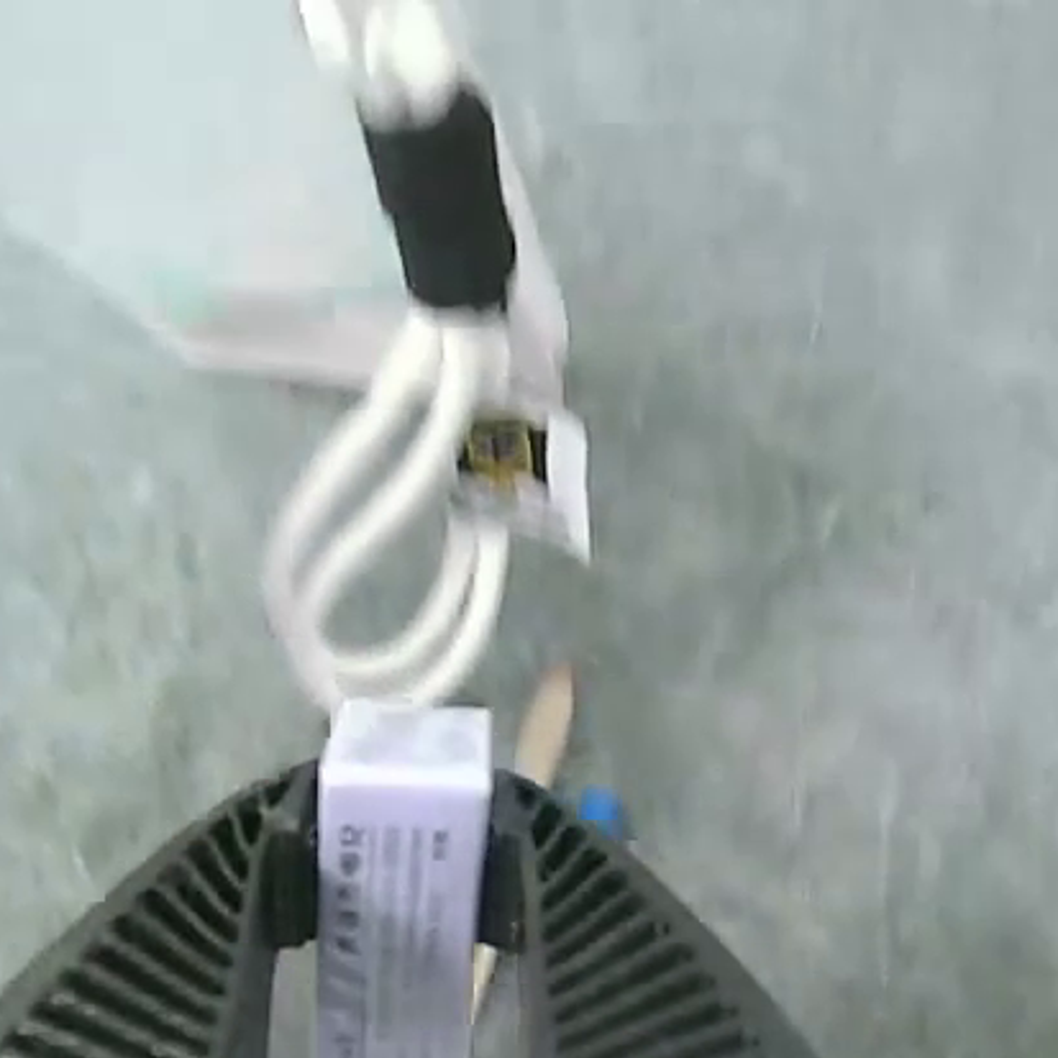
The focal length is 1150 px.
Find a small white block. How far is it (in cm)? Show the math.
Location: (398, 1002)
Edge pixels: (318, 963), (469, 971)
Span in the image = √((469 - 318)² + (971 - 963)²) = 151 px
Real span ≈ 1.6 cm
Distance from the camera = focal length × real span / span in the image = 1150 × 1.6 / 151 = 12.2 cm
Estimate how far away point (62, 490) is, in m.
0.35
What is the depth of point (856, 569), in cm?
29.4
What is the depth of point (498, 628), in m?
0.30
